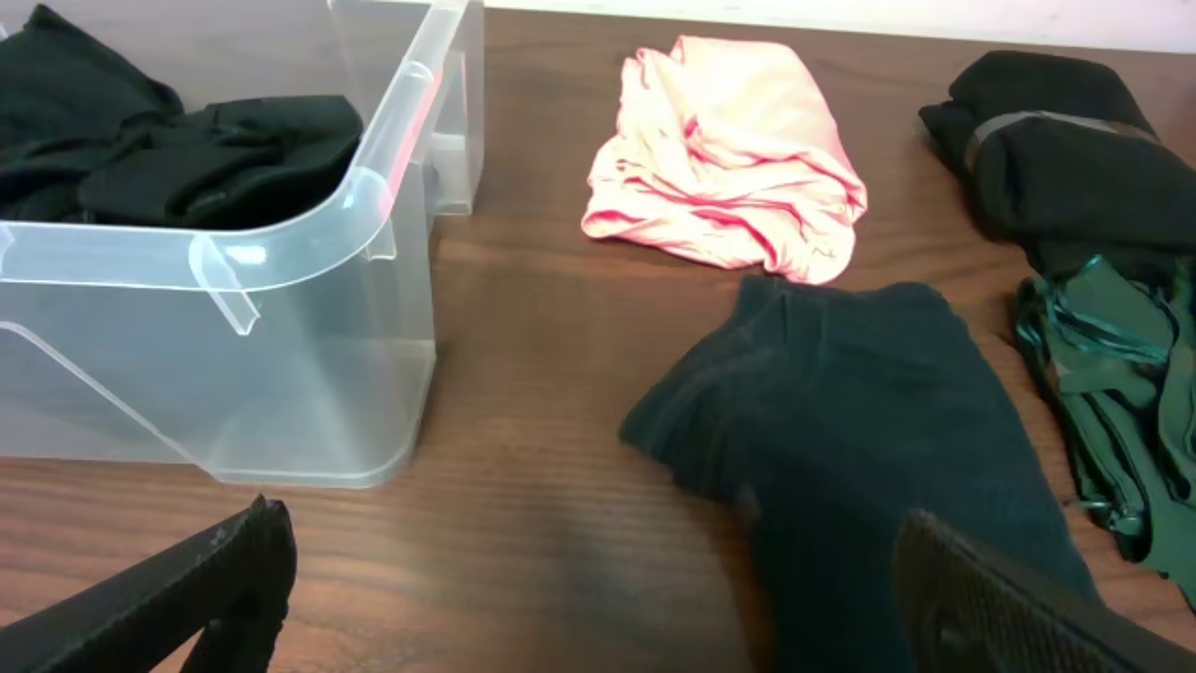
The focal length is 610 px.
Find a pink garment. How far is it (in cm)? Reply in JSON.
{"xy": [724, 180], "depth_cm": 32.3}
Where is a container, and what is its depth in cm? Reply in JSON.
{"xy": [221, 352], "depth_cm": 15.8}
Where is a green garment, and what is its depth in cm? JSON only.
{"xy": [1107, 328], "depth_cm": 25.2}
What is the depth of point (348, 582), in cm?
21.1
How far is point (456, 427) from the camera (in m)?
0.254
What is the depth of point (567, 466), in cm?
24.4
